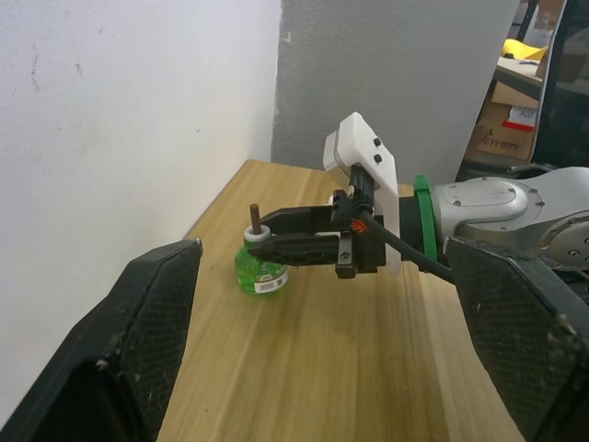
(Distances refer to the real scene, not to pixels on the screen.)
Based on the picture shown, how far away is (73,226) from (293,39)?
537mm

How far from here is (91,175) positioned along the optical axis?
0.251 metres

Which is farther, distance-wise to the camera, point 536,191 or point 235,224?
point 235,224

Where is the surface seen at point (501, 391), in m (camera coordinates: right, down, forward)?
(0.044, 0.036, 0.076)

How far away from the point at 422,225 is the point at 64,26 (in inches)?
9.82

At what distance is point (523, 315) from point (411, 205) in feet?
0.641

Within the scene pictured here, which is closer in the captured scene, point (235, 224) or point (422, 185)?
point (422, 185)

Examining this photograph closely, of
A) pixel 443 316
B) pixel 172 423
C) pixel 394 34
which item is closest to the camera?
pixel 172 423

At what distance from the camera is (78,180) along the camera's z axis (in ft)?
0.790

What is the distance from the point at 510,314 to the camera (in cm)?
7.2

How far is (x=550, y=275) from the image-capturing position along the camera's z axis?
70 millimetres

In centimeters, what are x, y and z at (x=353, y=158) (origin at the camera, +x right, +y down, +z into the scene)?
(3.9, -3.8, 23.1)

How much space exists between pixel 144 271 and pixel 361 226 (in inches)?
6.81

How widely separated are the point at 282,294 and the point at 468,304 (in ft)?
0.802

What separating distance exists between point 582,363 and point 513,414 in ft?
0.073

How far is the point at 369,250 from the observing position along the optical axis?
0.263 m

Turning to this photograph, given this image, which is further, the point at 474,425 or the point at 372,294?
the point at 372,294

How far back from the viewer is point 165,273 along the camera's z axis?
0.250 ft

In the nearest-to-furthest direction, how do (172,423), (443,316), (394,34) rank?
(172,423) < (443,316) < (394,34)

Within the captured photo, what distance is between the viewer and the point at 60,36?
20.5cm

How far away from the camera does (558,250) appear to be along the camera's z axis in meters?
0.229

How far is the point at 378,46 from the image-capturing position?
24.98 inches

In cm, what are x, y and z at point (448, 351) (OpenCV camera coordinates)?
(12.6, 10.6, 29.2)
